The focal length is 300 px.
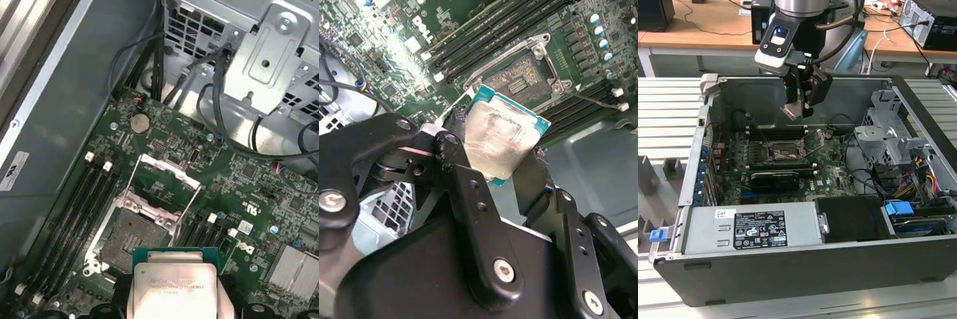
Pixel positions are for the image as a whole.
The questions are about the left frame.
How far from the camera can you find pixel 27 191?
9.46 inches

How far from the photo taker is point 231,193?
0.31 meters

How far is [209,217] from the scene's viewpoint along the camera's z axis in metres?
0.29

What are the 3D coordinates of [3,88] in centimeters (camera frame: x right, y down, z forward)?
(-18.0, -8.2, 34.7)

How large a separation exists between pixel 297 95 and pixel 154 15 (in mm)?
169

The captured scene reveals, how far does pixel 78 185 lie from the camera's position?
30.9 cm

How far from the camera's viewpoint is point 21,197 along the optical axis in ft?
0.77

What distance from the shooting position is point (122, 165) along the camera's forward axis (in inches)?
12.34

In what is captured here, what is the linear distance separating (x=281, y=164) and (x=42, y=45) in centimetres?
23.2

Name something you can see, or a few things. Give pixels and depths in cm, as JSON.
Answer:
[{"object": "cover", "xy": [180, 174], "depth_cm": 31.1}, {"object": "motherboard", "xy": [260, 213], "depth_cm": 30.7}]

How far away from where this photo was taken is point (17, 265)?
29.9cm

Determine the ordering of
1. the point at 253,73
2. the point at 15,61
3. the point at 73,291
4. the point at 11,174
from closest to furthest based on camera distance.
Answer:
the point at 11,174
the point at 253,73
the point at 73,291
the point at 15,61

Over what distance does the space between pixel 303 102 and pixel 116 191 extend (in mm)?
209

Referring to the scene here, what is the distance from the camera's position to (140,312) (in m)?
0.15

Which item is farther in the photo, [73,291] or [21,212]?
[73,291]

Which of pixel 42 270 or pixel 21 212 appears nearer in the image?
pixel 21 212

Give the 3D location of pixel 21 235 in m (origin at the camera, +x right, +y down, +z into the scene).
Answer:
(-0.129, 0.071, 0.278)

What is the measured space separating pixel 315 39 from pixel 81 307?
32.2cm
